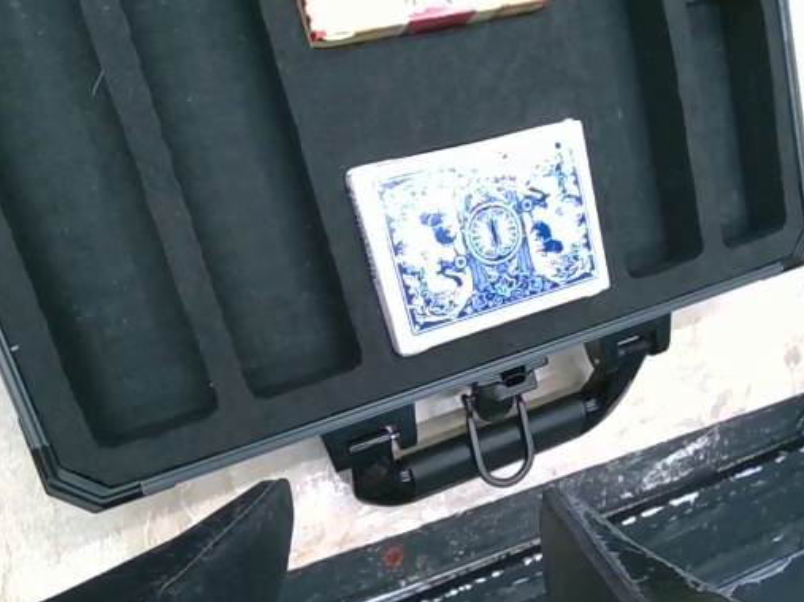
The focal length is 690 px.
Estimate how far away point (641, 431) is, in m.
0.364
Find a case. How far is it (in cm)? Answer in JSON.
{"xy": [140, 133], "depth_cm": 21.1}
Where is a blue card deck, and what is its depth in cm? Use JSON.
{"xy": [476, 213], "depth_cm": 24.7}
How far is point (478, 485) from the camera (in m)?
0.333
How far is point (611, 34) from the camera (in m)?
0.287
